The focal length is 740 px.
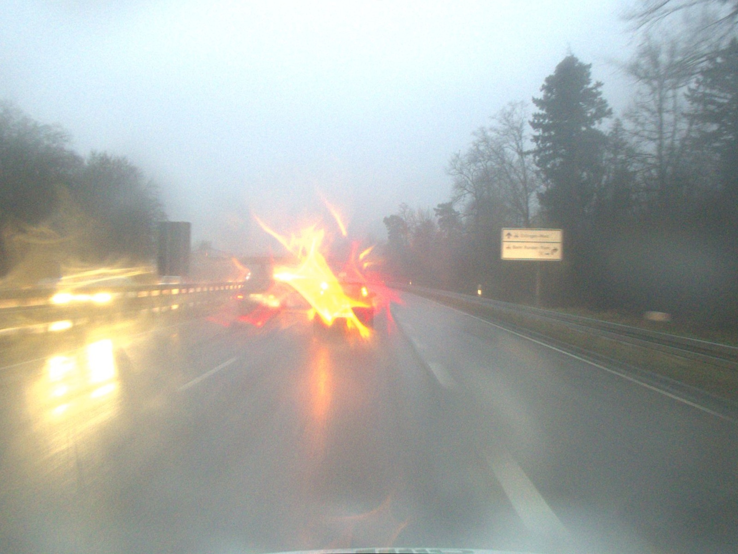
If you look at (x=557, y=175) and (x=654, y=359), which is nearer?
(x=654, y=359)

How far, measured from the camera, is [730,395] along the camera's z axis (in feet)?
34.5

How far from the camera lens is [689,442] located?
7.42 m

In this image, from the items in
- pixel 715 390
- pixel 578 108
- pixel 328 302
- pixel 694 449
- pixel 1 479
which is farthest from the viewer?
pixel 578 108

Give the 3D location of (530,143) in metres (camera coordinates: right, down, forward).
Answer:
(9.24, -7.29, 42.58)

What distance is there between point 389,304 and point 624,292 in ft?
89.3

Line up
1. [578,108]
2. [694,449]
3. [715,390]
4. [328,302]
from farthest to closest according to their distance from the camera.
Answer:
[578,108]
[328,302]
[715,390]
[694,449]

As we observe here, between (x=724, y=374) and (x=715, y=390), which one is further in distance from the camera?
(x=724, y=374)

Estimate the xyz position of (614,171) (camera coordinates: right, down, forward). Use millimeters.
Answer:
(13771, -5662, 41699)

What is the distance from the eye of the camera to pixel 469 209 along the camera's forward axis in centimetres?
4339

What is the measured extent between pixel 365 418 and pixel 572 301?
36.7 meters

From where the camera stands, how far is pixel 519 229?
4308 centimetres

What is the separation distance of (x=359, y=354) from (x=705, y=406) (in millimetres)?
10237

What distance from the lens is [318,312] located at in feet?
62.2

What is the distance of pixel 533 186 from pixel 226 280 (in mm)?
21536

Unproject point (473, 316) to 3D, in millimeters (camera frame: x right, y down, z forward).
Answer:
(6084, 2165, 43470)

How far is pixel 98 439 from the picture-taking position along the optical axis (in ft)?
22.5

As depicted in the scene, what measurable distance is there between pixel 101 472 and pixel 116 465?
0.24 m

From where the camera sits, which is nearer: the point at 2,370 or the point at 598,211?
the point at 2,370

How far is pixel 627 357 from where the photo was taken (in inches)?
590

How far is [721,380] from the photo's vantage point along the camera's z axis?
11.6 metres

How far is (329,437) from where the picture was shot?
699 cm

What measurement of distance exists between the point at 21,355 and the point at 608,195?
114 feet
